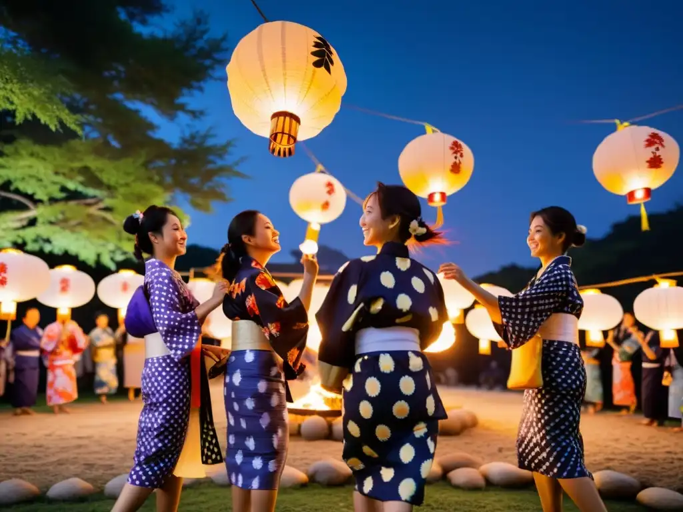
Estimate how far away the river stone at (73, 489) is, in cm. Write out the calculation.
Edges: (45, 494), (92, 485)
Physical span ~ 36.8 cm
Span in pixels = sqrt((92 - 45)**2 + (494 - 485)**2) = 48 px
Focal length ~ 520 px
Distance from the camera = focal length * physical span / span in pixels = 520 * 36.8 / 48 = 398.7 cm
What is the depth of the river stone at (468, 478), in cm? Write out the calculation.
Edges: (446, 478), (484, 478)
Physical span ~ 32.0 cm
Span in pixels = 484 - 446 = 38 px
Distance from the camera = focal length * physical span / span in pixels = 520 * 32.0 / 38 = 437.9 cm
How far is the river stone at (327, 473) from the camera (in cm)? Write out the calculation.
Edges: (307, 472), (352, 472)
Physical span ~ 38.6 cm
Span in pixels = 352 - 307 = 45 px
Distance from the camera = focal length * physical span / span in pixels = 520 * 38.6 / 45 = 446.0 cm
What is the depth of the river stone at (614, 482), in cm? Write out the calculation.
Edges: (595, 484), (640, 484)
Physical span ~ 36.3 cm
Span in pixels = 640 - 595 = 45 px
Distance from the camera = focal length * physical span / span in pixels = 520 * 36.3 / 45 = 419.5 cm
